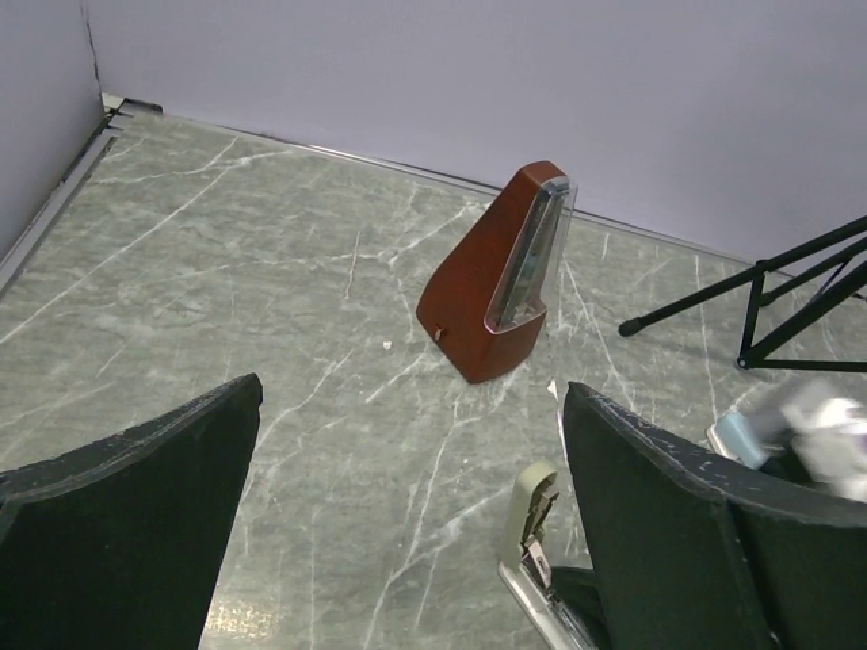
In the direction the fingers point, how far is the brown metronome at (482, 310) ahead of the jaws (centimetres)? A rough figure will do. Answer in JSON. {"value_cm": 23}
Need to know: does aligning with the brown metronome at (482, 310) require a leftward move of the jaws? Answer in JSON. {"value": false}
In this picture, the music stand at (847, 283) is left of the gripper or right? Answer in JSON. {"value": "right"}
